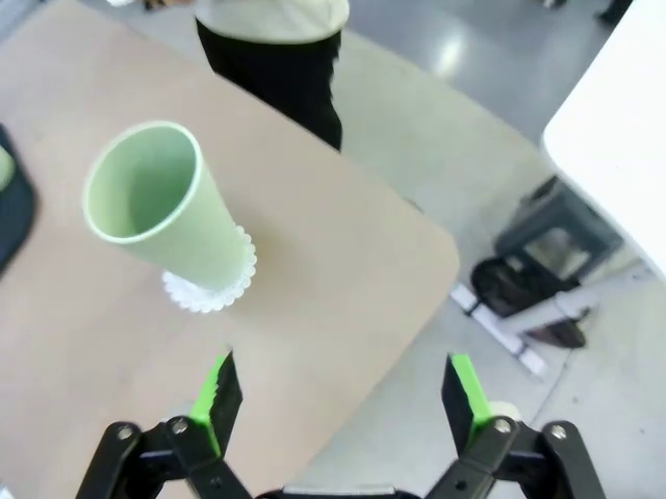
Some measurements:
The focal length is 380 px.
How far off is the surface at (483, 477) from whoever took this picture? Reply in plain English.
It's roughly 0.074 m from the lens.

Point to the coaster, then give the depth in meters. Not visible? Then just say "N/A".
(200, 297), 0.349 m

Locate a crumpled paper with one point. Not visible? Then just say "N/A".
N/A

